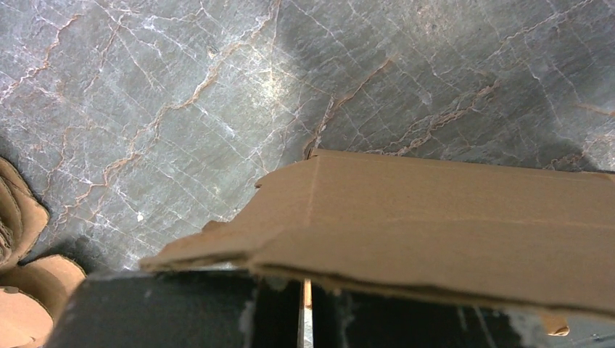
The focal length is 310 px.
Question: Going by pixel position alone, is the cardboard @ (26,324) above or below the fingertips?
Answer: below

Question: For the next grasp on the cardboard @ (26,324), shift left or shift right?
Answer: left

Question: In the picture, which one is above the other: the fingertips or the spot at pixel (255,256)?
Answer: the fingertips

